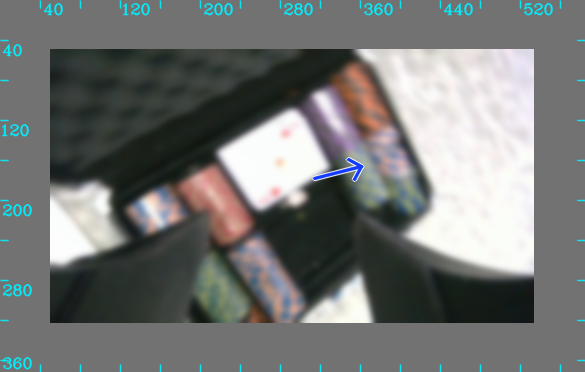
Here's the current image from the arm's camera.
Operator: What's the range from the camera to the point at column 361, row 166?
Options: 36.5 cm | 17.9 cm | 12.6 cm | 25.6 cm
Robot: 25.6 cm
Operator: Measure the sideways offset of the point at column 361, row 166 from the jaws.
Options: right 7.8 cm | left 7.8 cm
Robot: right 7.8 cm
